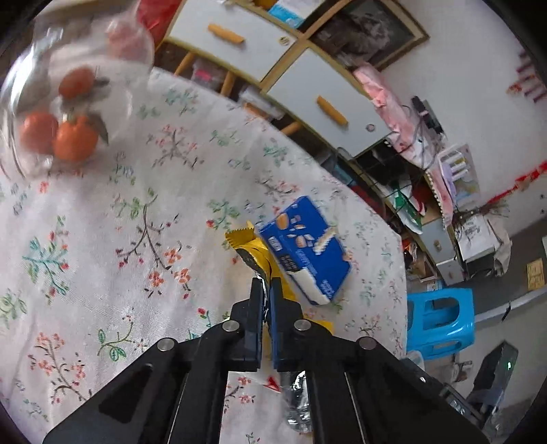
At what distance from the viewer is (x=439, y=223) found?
2.628 feet

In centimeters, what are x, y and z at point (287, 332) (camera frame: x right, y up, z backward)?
(0.8, -4.1, -7.6)

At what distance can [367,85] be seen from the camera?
1.568ft

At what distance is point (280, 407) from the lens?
13.6 centimetres

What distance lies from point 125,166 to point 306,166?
0.706 ft

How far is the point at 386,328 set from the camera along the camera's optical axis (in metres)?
0.265

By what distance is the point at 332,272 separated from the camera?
19.2cm

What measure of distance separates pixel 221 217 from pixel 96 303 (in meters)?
0.118

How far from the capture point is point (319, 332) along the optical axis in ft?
0.240

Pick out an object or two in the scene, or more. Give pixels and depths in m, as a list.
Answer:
- blue biscuit box (304, 252): 0.180 m
- yellow foil wrapper (251, 251): 0.120 m
- floral desk (113, 218): 0.117 m

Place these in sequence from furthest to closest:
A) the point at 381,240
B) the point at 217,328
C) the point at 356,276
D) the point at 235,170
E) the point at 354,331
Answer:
the point at 381,240 > the point at 356,276 > the point at 354,331 > the point at 235,170 > the point at 217,328

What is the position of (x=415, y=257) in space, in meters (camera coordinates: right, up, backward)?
(0.861, -0.156, -0.996)

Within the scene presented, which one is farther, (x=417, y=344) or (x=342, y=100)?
(x=417, y=344)

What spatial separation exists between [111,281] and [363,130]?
0.717 meters

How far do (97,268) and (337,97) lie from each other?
26.27 inches

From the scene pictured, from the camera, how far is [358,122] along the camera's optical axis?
1.822 feet

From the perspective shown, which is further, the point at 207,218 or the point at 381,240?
the point at 381,240

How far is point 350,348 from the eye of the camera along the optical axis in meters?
0.067
